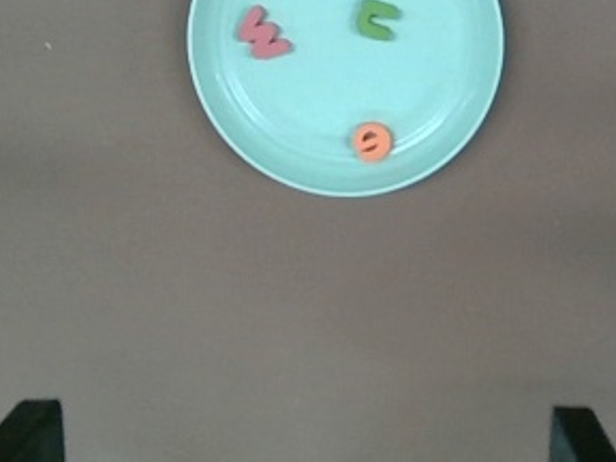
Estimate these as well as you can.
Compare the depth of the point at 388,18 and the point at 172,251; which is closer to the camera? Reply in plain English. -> It looks like the point at 388,18 is nearer.
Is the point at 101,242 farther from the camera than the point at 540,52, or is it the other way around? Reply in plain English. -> The point at 101,242, I'd say.
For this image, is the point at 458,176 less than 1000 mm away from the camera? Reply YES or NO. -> YES.
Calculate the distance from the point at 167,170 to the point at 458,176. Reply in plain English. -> Close to 202 mm.
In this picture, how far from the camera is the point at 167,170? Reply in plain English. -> Its depth is about 585 mm.
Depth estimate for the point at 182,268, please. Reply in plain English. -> Looks like 616 mm.
